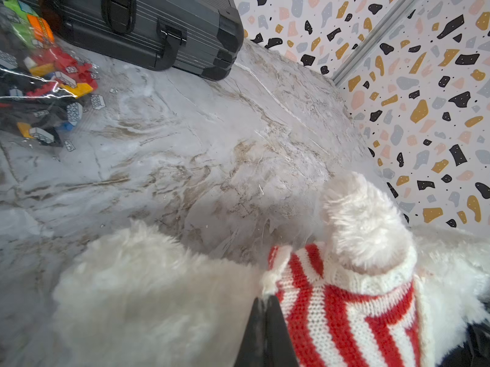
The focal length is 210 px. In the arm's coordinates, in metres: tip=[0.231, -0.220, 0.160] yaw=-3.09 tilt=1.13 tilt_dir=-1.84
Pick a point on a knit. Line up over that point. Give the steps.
Knit: at (351, 325)
Going straight down, the gripper lands at: (176, 326)
Gap right in the image ≈ 0.041 m
Gap up in the image ≈ -0.005 m
Image right, in the arm's axes = (cos(yaw), sin(yaw)) = (cos(-3.09), sin(-3.09)) = (-0.999, -0.052)
Image up, in the arm's axes = (-sin(yaw), cos(yaw)) = (0.052, -0.999)
Move = gap right * image right + gap up * image up = 0.041 * (-0.999, -0.052) + (-0.005) * (0.052, -0.999) = (-0.041, 0.003) m
Target = tip + move = (0.231, -0.220) + (-0.041, 0.003) = (0.190, -0.217) m
Distance to move = sqrt((-0.041)^2 + 0.003^2) = 0.041 m
Lined up to begin with (within 0.02 m)? 0.041 >= 0.02, so no
